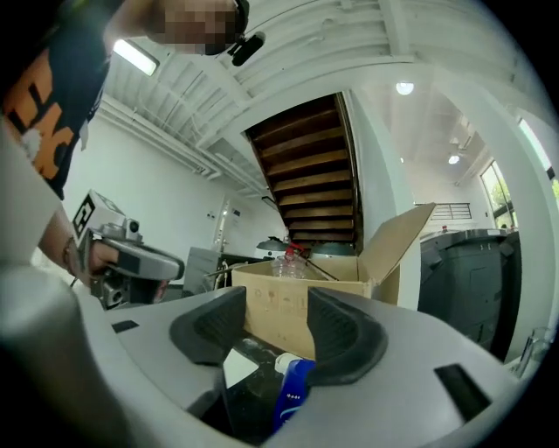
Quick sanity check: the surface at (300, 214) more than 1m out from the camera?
yes
